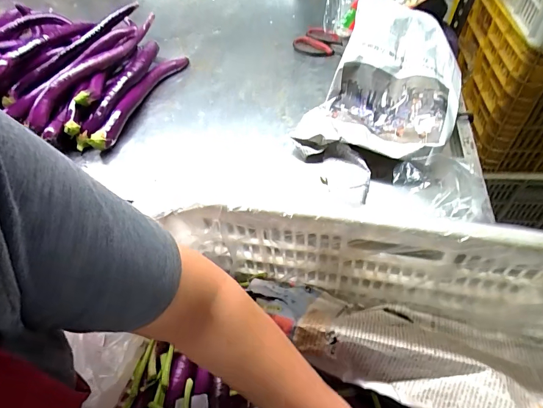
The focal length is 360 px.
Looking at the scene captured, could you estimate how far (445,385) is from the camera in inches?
15.76

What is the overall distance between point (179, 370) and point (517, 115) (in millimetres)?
892

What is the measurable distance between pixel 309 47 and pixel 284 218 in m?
0.539

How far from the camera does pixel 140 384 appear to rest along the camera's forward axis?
415 mm

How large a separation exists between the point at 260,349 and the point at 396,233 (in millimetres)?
180

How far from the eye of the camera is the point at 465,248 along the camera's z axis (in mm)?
366

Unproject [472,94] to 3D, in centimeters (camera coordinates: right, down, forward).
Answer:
(55.4, -30.3, 98.6)

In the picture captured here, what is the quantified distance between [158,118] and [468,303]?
1.918ft

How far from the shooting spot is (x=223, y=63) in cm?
77.2

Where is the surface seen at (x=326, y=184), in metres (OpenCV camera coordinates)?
(0.081, -0.029, 0.532)

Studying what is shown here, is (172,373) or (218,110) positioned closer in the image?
(172,373)

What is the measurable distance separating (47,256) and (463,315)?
0.487 m

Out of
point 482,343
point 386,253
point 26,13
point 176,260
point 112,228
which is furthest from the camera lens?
point 26,13

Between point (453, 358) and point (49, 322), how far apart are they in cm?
39.3

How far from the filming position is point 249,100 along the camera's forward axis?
0.650m

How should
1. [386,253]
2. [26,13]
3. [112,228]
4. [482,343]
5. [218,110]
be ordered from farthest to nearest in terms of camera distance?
[26,13]
[218,110]
[482,343]
[386,253]
[112,228]

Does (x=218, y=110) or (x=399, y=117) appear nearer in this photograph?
(x=399, y=117)

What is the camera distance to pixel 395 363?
412 mm

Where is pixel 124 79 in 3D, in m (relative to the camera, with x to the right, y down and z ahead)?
(-0.275, -0.233, 0.664)

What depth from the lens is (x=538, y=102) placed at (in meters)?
0.801

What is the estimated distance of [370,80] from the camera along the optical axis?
0.572 m

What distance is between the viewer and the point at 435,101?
1.733 feet

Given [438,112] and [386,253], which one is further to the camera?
[438,112]
